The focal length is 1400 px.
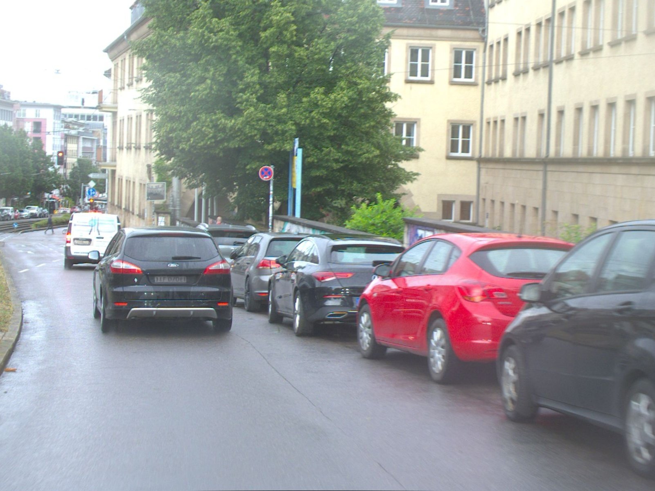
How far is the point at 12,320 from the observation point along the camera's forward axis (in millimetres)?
19420

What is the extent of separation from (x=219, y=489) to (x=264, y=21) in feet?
132

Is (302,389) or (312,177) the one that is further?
(312,177)

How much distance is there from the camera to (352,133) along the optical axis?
47.1 metres

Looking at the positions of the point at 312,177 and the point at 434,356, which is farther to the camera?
the point at 312,177

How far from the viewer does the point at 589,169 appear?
51.2 metres

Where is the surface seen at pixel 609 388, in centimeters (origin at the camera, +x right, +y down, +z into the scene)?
(176, 89, 881)

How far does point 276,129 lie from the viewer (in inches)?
1778

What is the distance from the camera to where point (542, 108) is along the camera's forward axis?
60.6 meters

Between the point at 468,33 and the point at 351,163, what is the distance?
2791cm

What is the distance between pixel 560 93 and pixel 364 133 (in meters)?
12.7

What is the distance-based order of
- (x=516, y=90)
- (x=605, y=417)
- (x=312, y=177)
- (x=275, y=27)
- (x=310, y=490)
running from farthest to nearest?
(x=516, y=90), (x=275, y=27), (x=312, y=177), (x=605, y=417), (x=310, y=490)

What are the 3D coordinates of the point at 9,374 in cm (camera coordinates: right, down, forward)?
(-313, 126, 1376)

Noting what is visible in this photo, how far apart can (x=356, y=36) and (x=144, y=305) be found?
97.8 feet

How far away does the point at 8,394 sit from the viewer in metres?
12.5

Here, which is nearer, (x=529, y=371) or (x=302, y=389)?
(x=529, y=371)

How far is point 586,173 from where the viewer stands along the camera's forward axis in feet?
169

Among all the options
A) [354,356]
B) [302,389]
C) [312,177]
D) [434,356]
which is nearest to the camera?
[302,389]

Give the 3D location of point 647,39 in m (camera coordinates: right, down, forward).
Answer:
(10.05, -6.44, 44.16)

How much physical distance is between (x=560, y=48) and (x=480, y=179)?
626 inches

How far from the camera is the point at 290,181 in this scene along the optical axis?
4801 cm

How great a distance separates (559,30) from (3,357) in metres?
46.1

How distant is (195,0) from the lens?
50928mm
